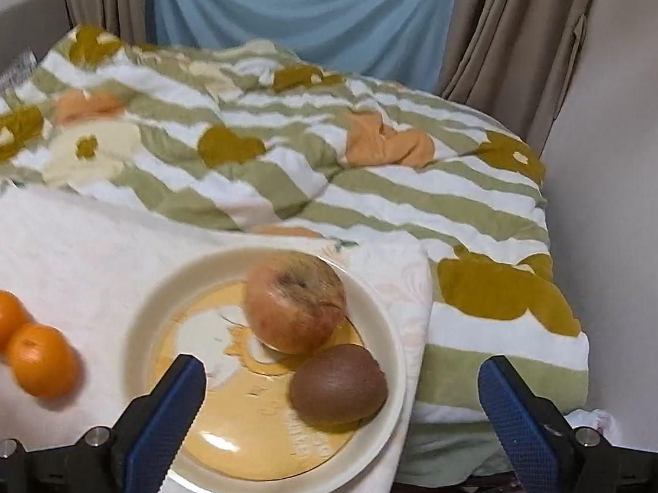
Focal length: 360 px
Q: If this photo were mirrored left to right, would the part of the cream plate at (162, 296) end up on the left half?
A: No.
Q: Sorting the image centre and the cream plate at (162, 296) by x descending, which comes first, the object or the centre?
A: The centre.
